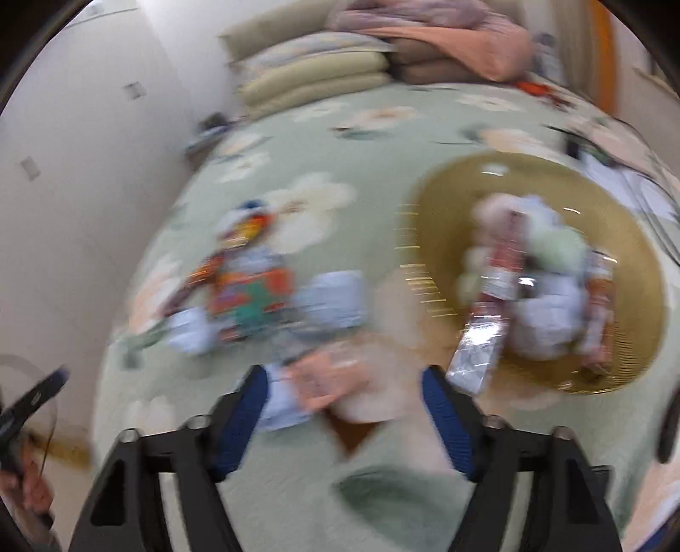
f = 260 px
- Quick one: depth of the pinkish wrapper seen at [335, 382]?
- around 19.5 centimeters
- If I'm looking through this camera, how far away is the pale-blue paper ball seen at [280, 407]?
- around 18.7 centimeters
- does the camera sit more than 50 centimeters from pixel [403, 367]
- no
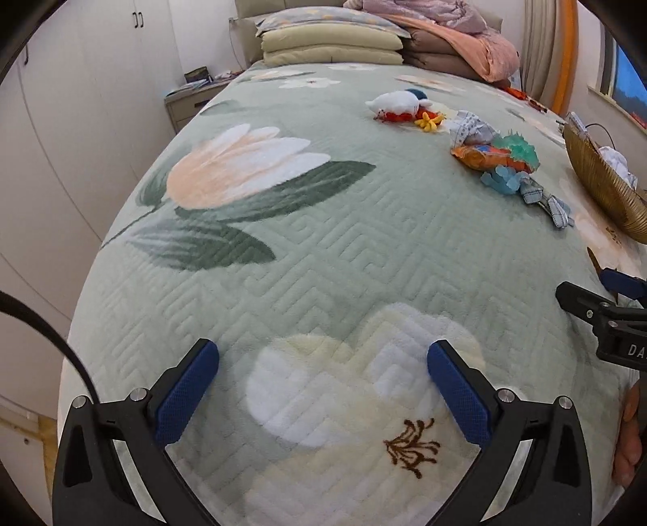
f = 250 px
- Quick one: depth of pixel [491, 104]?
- around 40.9 centimeters
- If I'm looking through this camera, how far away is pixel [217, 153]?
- around 22.9 centimeters
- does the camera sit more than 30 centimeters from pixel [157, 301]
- no
